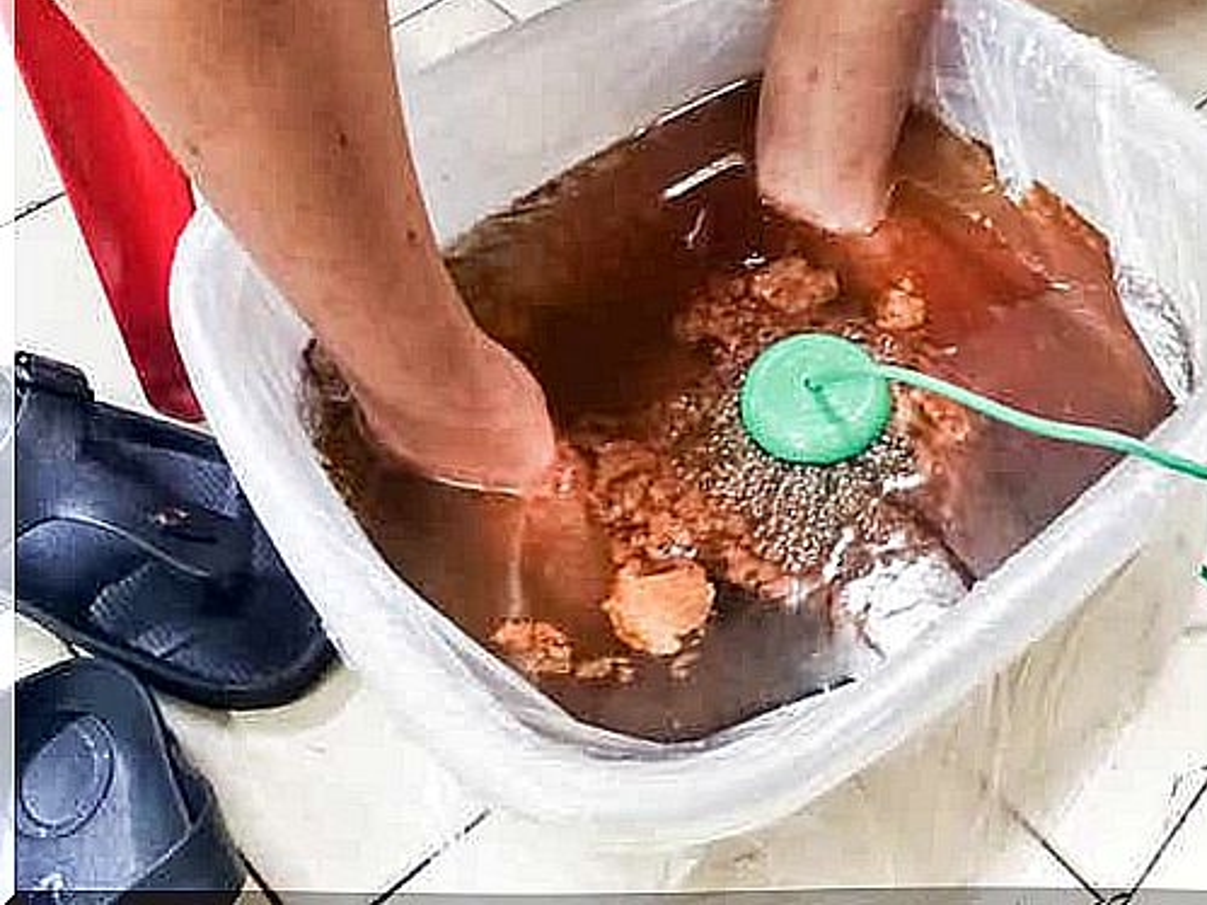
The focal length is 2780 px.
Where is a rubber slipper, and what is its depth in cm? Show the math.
Pixel: (110, 797)
Edges: (32, 676), (175, 898)
Span in pixels = √((175 − 32)² + (898 − 676)²) = 264 px
True span ≈ 12.5 cm
Distance from the camera = focal length × true span ÷ span in pixels = 2780 × 12.5 ÷ 264 = 131.6 cm
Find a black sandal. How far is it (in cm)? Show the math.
Pixel: (151, 550)
Edges: (15, 366), (289, 700)
Span in pixels = √((289 − 15)² + (700 − 366)²) = 432 px
True span ≈ 21.6 cm
Distance from the camera = focal length × true span ÷ span in pixels = 2780 × 21.6 ÷ 432 = 139.0 cm
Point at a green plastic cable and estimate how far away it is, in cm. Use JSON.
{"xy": [1050, 424], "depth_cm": 127.5}
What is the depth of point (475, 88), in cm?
138.8
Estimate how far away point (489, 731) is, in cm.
113.7
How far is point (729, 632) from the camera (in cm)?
131.1
